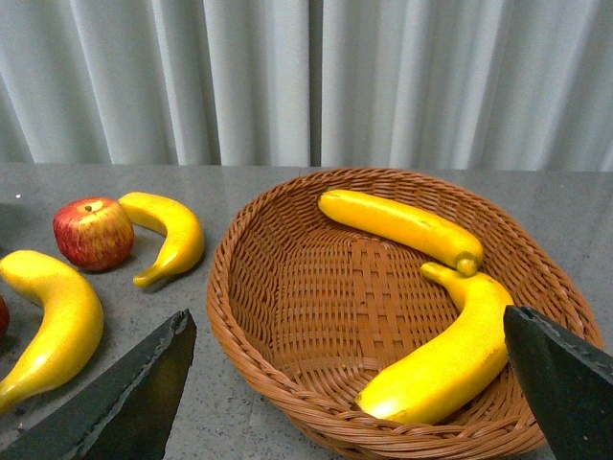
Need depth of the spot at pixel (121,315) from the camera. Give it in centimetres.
33.1
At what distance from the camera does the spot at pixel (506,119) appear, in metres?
0.622
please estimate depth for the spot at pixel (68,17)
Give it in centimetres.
58.4
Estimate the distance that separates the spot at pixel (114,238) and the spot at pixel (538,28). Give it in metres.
0.628
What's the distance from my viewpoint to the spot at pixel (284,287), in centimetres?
33.9
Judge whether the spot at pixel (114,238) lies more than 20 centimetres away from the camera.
yes
